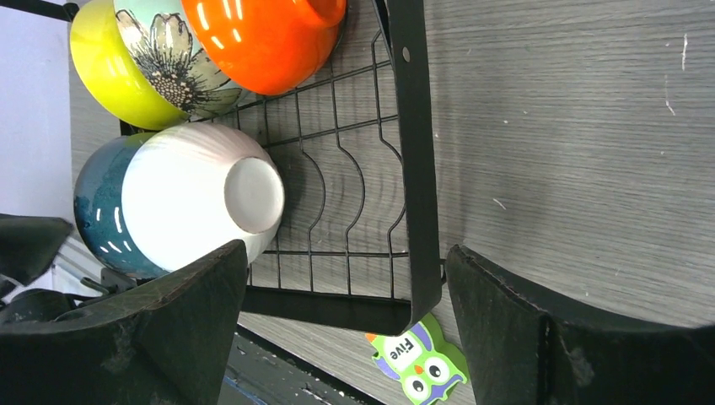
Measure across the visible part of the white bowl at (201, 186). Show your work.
True span ≈ 10.2 cm
Opposite edges: (121, 203), (282, 185)
Span in the image = √((282 - 121)² + (203 - 185)²) = 162 px
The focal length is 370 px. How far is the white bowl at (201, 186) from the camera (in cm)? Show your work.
Distance from the camera = focal length · true span / span in the image = 370 · 10.2 / 162 = 23.3 cm
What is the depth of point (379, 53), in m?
0.261
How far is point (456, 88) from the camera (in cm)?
23.7
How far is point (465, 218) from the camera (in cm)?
24.2
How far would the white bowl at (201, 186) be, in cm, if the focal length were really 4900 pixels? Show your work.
Distance from the camera = focal length · true span / span in the image = 4900 · 10.2 / 162 = 308.5 cm
